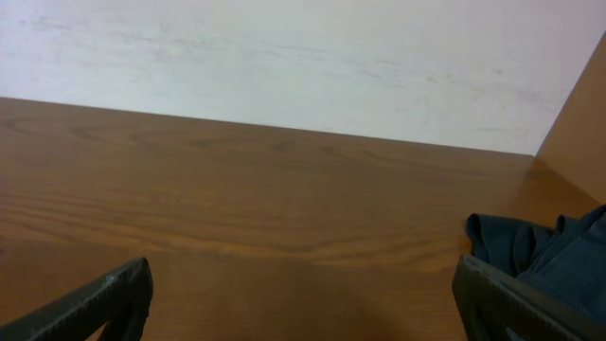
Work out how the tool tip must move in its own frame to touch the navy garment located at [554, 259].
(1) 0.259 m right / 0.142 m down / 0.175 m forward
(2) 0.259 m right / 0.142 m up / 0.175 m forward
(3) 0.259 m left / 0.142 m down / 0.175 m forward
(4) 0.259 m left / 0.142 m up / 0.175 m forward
1
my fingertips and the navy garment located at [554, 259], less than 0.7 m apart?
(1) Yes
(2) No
1
